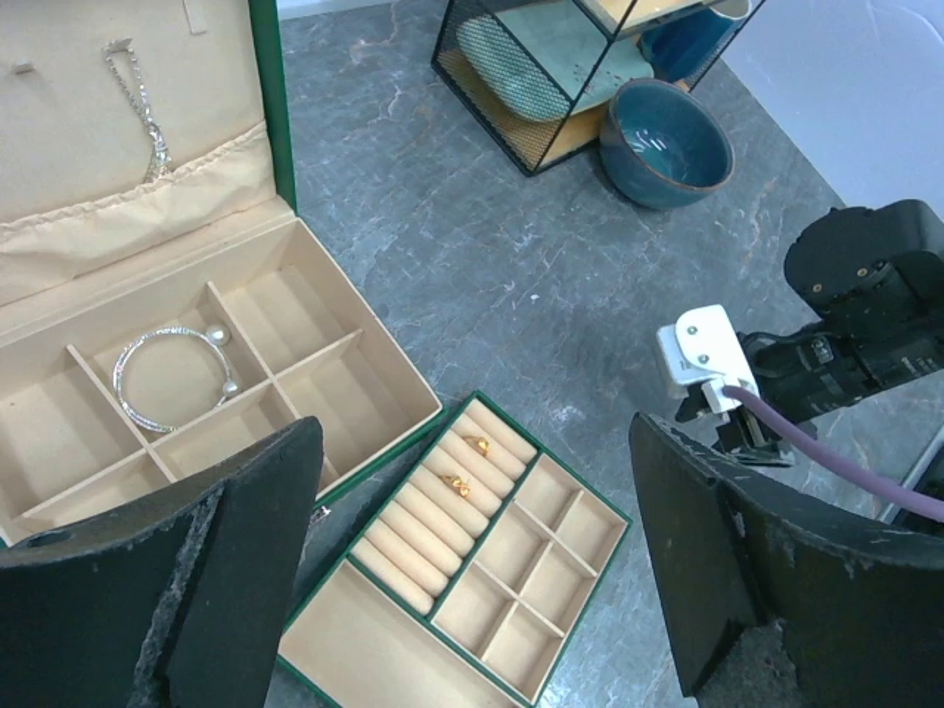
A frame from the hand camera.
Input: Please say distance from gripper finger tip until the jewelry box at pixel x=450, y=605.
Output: 272 mm
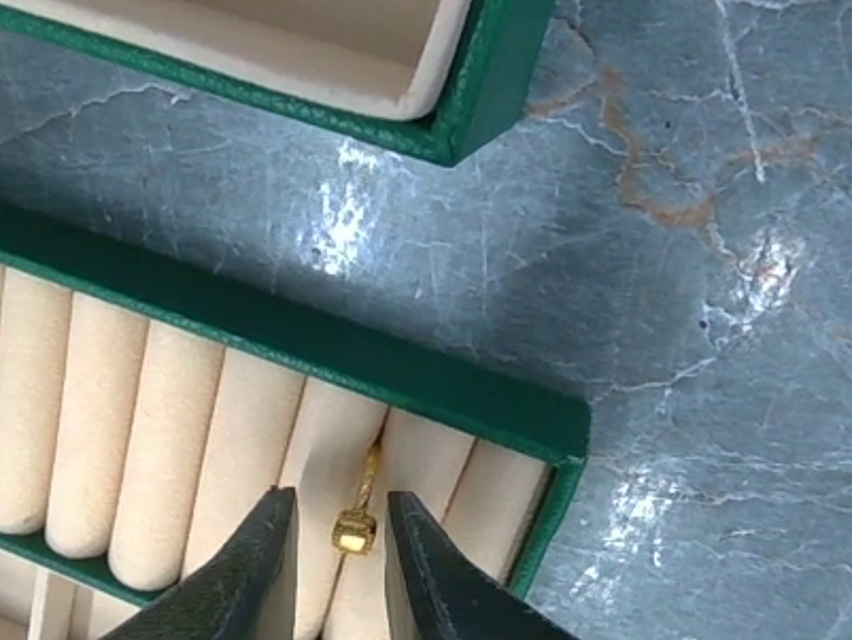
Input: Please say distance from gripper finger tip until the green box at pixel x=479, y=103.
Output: 79 mm
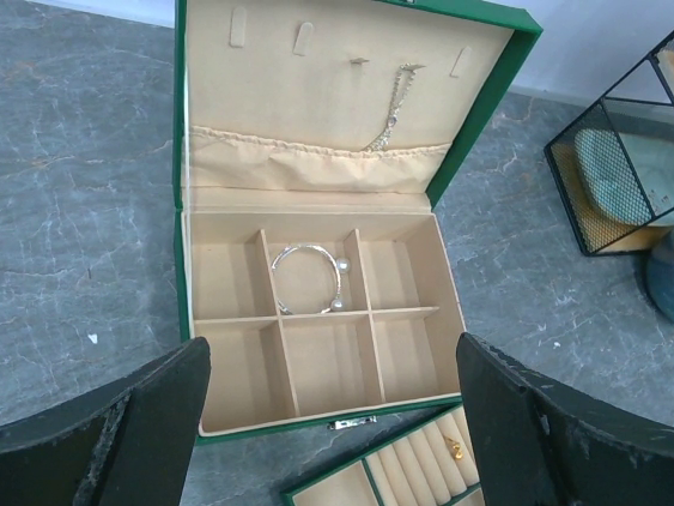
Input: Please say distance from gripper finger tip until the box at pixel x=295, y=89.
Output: 229 mm
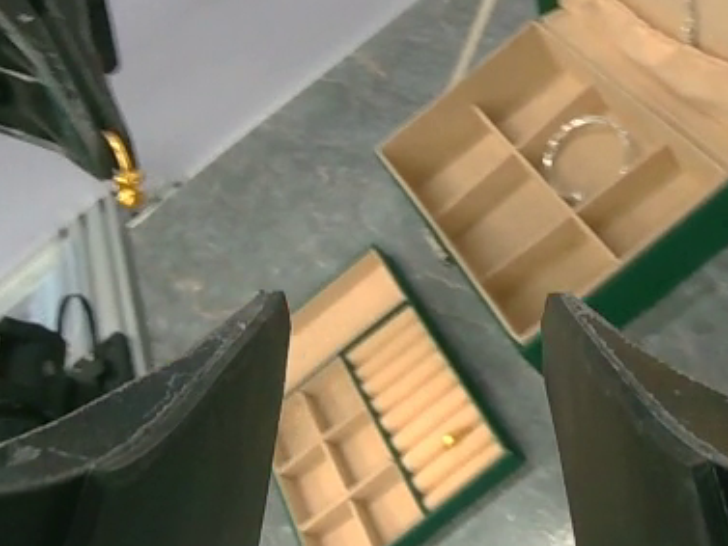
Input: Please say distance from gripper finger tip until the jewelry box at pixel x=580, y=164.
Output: 448 mm
